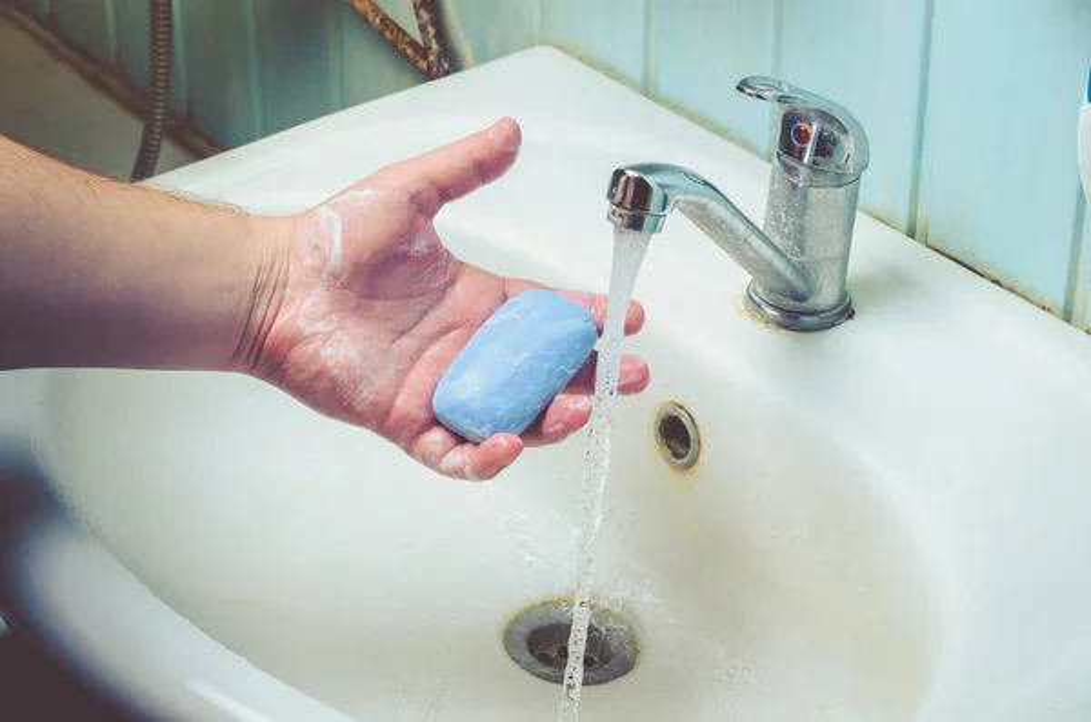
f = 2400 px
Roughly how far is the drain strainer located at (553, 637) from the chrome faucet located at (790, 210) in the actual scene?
About 0.257 m.
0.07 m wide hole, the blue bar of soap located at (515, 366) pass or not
Yep.
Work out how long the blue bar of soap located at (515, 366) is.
About 0.087 m.
